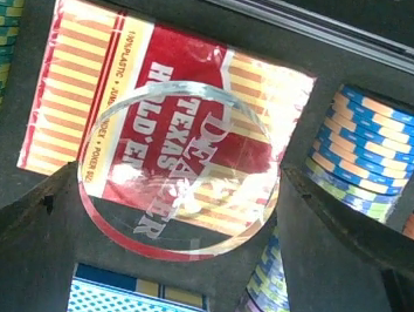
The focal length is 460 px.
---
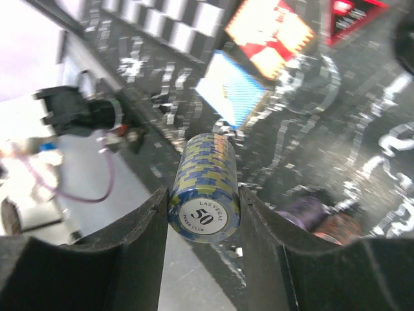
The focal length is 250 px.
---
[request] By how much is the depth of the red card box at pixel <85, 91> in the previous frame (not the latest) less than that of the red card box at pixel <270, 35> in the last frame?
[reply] 13.3 cm
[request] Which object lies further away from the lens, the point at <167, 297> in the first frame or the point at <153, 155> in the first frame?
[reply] the point at <167, 297> in the first frame
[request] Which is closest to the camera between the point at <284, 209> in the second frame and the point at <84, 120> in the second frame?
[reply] the point at <284, 209> in the second frame
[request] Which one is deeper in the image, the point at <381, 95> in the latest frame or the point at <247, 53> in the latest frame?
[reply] the point at <247, 53> in the latest frame
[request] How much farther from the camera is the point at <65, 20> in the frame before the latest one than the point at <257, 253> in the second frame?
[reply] 4.6 cm
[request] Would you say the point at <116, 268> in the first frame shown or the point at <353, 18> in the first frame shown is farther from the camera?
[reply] the point at <116, 268> in the first frame shown
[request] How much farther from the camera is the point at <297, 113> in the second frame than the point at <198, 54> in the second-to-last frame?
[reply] 15.0 cm
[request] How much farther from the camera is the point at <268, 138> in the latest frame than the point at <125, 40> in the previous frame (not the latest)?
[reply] 18.3 cm
